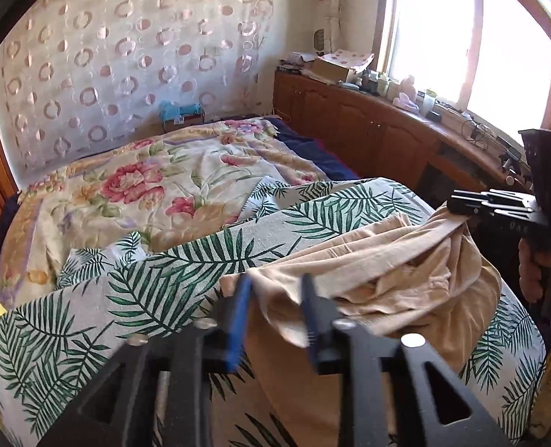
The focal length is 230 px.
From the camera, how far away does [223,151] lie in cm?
89.8

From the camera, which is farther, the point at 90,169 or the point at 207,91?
the point at 207,91

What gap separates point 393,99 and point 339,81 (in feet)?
1.286

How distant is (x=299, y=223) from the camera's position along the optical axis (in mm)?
258

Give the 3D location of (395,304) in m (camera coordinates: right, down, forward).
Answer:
(0.088, 0.059, 0.144)

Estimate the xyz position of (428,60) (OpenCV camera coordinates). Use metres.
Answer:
(1.089, -1.168, 1.043)

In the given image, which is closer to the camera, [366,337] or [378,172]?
[366,337]

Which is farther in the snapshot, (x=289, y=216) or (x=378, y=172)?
(x=378, y=172)

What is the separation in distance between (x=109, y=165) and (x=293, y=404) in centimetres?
103.7

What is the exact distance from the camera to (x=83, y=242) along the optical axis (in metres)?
0.472

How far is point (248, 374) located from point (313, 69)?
1.841 m

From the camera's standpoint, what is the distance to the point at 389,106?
42.93 inches

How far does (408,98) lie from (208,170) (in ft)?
4.247

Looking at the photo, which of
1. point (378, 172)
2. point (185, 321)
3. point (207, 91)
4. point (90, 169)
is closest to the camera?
point (185, 321)

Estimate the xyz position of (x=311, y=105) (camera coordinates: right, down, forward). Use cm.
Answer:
(27.0, -89.4, 156.4)

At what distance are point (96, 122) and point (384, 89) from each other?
206.0 cm

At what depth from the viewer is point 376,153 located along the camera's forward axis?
4.163 feet

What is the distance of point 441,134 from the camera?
2.921ft

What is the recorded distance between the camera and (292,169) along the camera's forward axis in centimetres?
85.1

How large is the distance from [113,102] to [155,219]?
130.3 cm

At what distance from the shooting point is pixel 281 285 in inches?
5.11

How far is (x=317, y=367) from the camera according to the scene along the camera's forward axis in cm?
6.3

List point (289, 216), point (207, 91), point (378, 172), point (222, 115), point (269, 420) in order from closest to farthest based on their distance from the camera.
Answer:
point (269, 420), point (289, 216), point (378, 172), point (207, 91), point (222, 115)
